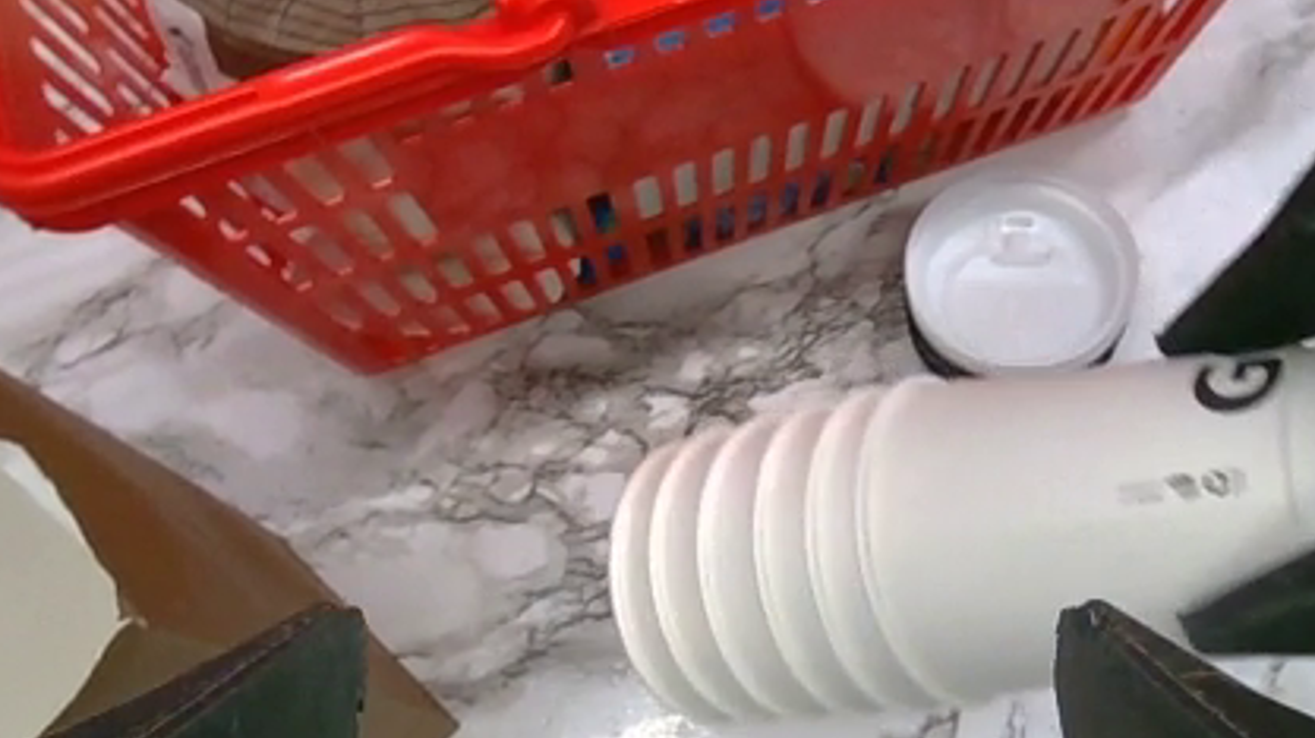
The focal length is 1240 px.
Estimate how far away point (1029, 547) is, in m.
0.272
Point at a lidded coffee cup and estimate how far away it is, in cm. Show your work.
Pixel: (1020, 279)
Endpoints: (903, 269), (1136, 269)
Span in the image = 1136 - 903 = 233 px
Physical span ~ 9.4 cm
Depth = focal length * physical span / span in the image = 1240 * 9.4 / 233 = 50.0 cm
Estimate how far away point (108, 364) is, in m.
0.541
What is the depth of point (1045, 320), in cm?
49.9
